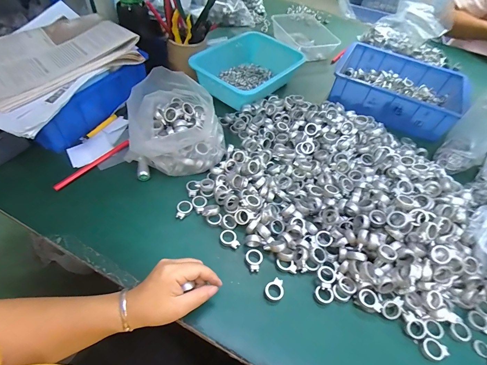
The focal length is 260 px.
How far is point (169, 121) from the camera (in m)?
0.434
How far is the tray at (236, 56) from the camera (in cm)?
67.7
